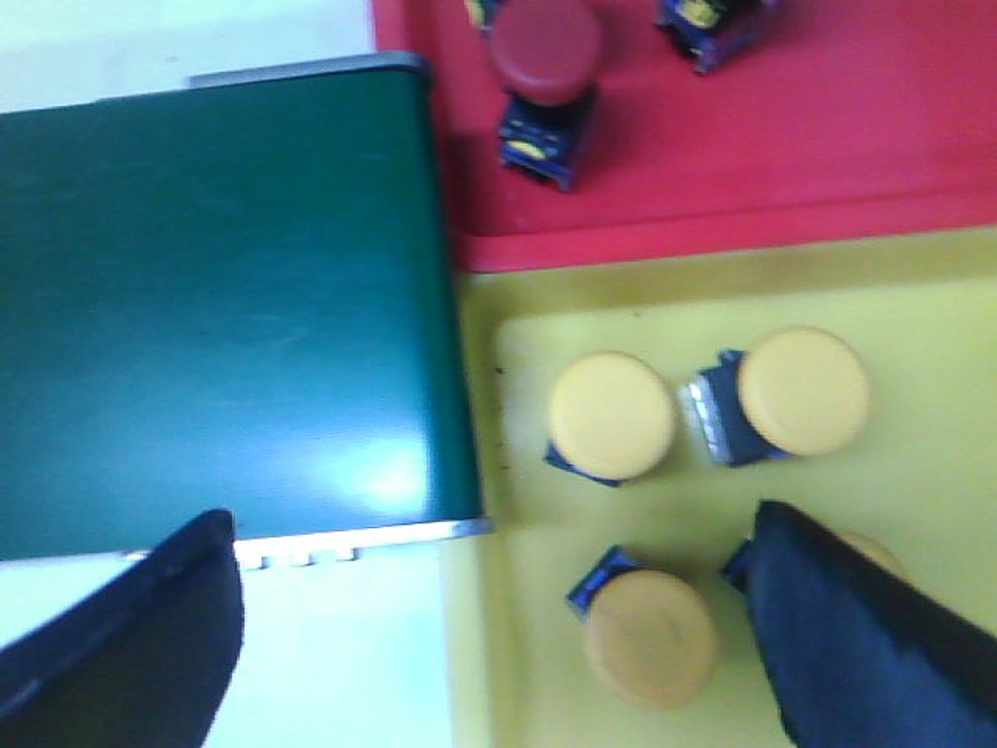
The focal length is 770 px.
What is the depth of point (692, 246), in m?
0.28
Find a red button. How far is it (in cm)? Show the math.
Pixel: (546, 42)
Opposite edges: (491, 52), (598, 52)
Size in the image = 598 - 491 = 107 px
Actual size ≈ 3.5 cm
Depth = focal length * actual size / size in the image = 770 * 3.5 / 107 = 25.2 cm
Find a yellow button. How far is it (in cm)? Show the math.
Pixel: (611, 412)
Opposite edges: (565, 370), (656, 462)
Size in the image = sqrt((656 - 565)^2 + (462 - 370)^2) = 129 px
Actual size ≈ 3.8 cm
Depth = focal length * actual size / size in the image = 770 * 3.8 / 129 = 22.7 cm
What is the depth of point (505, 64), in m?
0.25
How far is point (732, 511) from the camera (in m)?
0.30
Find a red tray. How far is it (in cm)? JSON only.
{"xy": [849, 125], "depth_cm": 32.1}
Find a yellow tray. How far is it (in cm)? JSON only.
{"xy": [912, 299], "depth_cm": 30.8}
